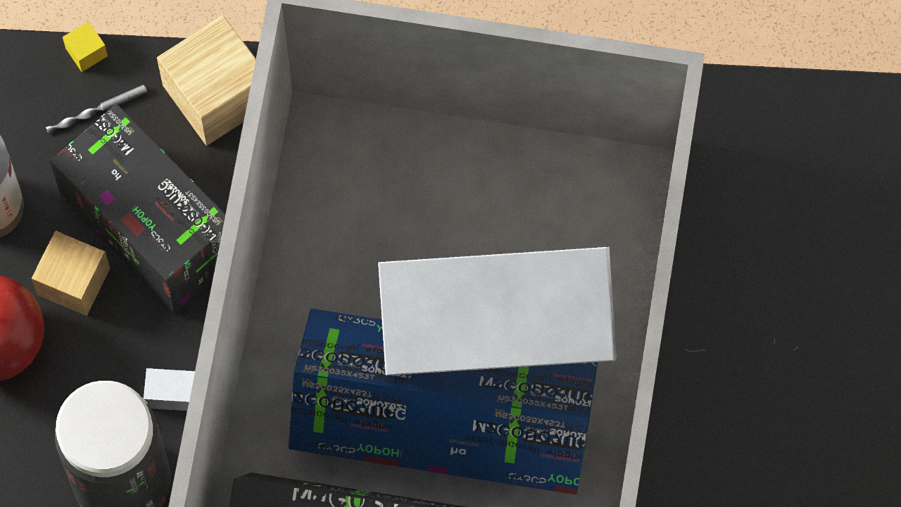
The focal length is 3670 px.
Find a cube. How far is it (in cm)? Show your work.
Position in the image: (70, 273)
Opposite edges: (56, 303), (84, 243)
Span in the image = sqrt((84 - 56)**2 + (303 - 243)**2) = 66 px
Physical span ~ 4.8 cm
Depth = focal length * physical span / span in the image = 3670 * 4.8 / 66 = 266.9 cm
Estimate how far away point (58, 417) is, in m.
2.44
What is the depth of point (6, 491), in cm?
257.2
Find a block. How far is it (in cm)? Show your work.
Position in the image: (168, 389)
Opposite edges: (167, 409), (170, 370)
Span in the image = sqrt((170 - 167)**2 + (409 - 370)**2) = 39 px
Physical span ~ 2.8 cm
Depth = focal length * physical span / span in the image = 3670 * 2.8 / 39 = 263.5 cm
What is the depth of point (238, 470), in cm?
257.3
